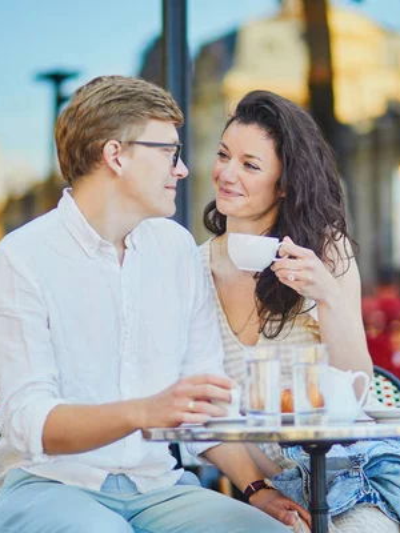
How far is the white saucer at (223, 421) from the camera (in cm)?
208.2
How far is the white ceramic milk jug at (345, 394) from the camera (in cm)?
207.2
